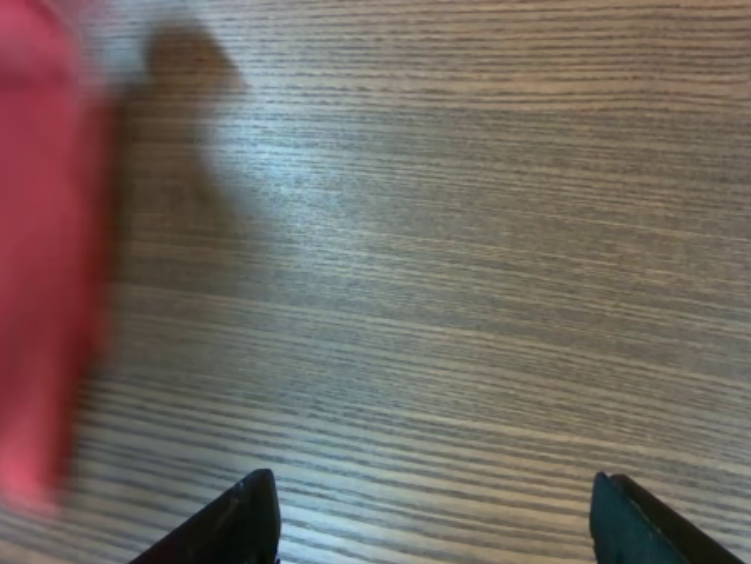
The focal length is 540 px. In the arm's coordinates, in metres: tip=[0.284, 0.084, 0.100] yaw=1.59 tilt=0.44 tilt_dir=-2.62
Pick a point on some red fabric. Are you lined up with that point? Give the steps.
Red fabric: pixel (9, 122)
Spot straight below the gripper: (514, 379)
Error right in the picture ≈ -0.242 m
Error up in the picture ≈ 0.111 m
Picture right, in the arm's axes = (cos(yaw), sin(yaw)) = (cos(1.59), sin(1.59)) = (-0.019, 1.000)
Picture up, in the arm's axes = (-sin(yaw), cos(yaw)) = (-1.000, -0.019)
Move = error right × picture right + error up × picture up = -0.242 × (-0.019, 1.000) + 0.111 × (-1.000, -0.019) = (-0.106, -0.244) m
Goal = tip + move = (0.284, 0.084) + (-0.106, -0.244) = (0.178, -0.160) m
Distance to move = √((-0.106)² + (-0.244)²) = 0.266 m
Lined up (within 0.02 m)? 0.266 ≥ 0.02, so no
